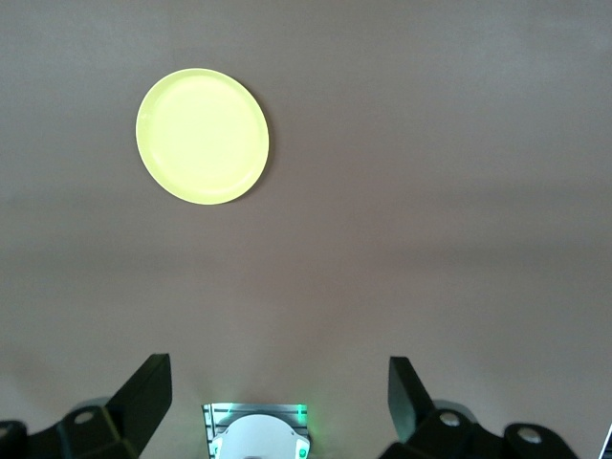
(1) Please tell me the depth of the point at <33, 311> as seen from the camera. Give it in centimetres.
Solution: 63.3 centimetres.
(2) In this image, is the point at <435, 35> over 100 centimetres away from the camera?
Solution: No.
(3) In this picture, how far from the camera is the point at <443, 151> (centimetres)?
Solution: 53.0 centimetres.
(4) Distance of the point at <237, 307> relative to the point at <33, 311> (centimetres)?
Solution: 35.6 centimetres.
